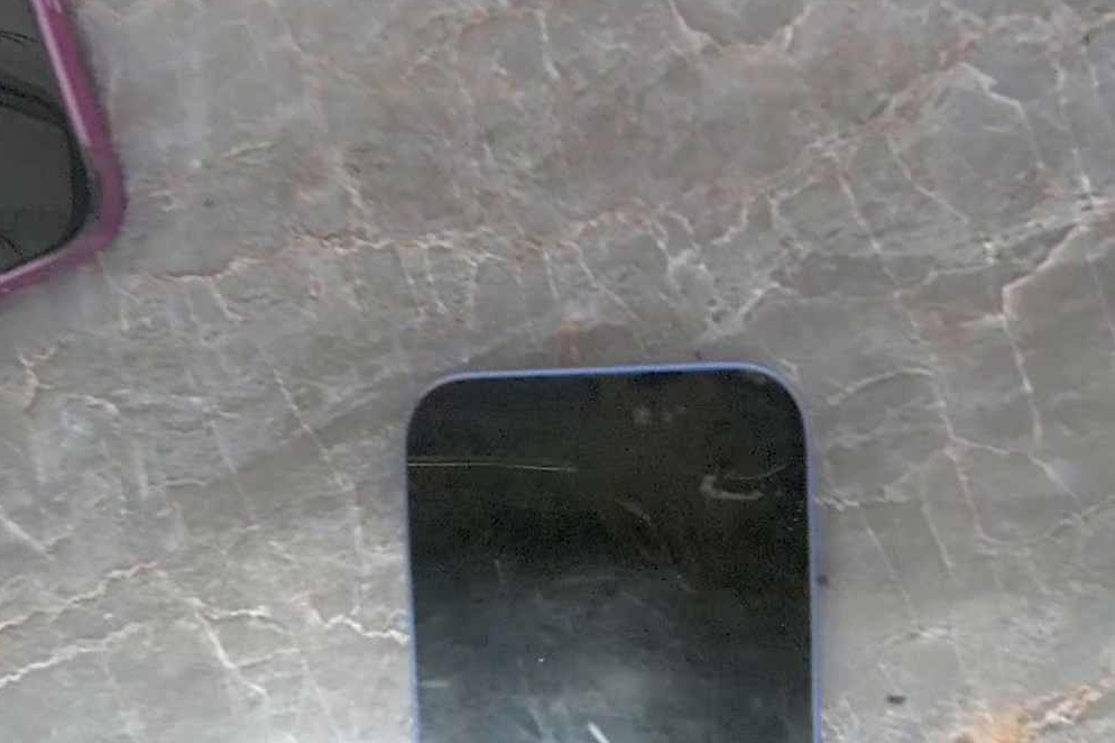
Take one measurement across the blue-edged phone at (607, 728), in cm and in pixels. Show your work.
Actual span ≈ 7.1 cm
Edge pixels: (414, 734), (815, 723)
Span in the image = sqrt((815 - 414)^2 + (734 - 723)^2) = 401 px
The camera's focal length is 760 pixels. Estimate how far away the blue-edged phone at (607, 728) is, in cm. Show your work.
Depth = focal length * actual span / span in the image = 760 * 7.1 / 401 = 13.5 cm
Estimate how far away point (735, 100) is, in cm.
13.8
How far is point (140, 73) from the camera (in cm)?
15.0
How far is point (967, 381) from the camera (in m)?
0.135
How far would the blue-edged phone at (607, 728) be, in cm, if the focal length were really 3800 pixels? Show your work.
Depth = focal length * actual span / span in the image = 3800 * 7.1 / 401 = 67.3 cm
